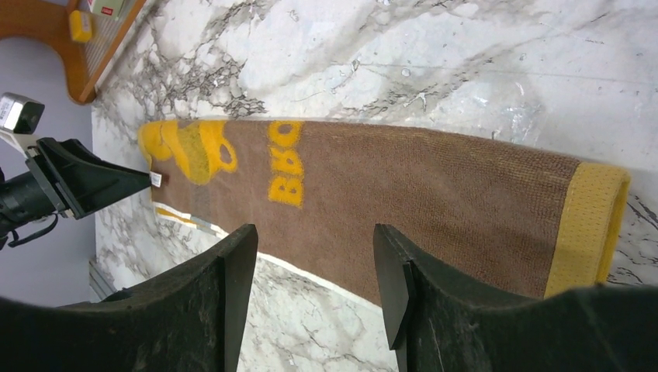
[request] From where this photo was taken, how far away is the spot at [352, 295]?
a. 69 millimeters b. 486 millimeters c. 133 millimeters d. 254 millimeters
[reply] d. 254 millimeters
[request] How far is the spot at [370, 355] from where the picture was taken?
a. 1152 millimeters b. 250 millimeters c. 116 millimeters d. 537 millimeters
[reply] b. 250 millimeters
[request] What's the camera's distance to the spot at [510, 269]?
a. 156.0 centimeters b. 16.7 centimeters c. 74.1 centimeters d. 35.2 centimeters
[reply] b. 16.7 centimeters
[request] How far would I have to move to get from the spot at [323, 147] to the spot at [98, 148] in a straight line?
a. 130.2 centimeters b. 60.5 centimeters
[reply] b. 60.5 centimeters
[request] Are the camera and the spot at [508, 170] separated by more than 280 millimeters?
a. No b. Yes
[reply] a. No
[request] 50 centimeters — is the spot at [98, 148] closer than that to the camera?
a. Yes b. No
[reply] b. No
